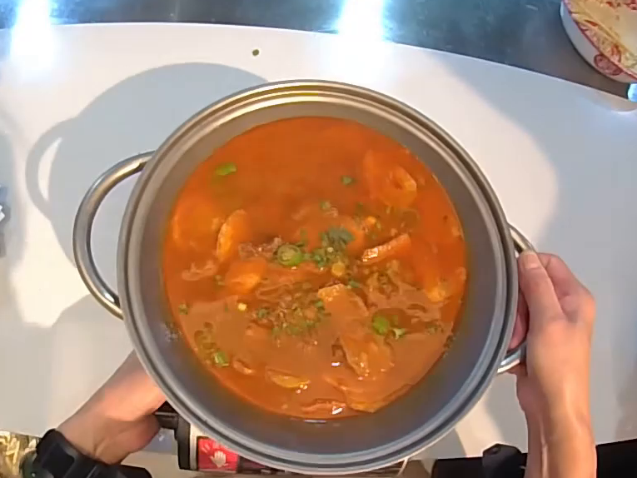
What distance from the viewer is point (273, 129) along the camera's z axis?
0.360 metres

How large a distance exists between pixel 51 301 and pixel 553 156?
0.801 m

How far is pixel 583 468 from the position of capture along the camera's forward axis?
0.996ft

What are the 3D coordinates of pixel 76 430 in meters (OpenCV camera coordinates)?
(-0.169, 0.134, 0.314)

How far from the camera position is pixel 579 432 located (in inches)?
11.82

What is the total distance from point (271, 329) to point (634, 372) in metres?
0.467

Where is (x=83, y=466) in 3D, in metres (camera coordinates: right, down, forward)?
(-0.166, 0.161, 0.310)

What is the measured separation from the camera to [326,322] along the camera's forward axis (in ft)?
1.110

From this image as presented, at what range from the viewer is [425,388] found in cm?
33.5

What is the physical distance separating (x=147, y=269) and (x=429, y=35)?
0.510 m

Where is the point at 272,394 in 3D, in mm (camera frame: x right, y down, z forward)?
(-29, 100, 317)

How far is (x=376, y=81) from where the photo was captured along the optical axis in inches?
23.86

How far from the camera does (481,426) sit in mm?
466

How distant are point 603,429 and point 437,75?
47.4 cm

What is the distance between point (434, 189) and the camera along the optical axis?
375 millimetres

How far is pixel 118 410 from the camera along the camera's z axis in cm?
32.7
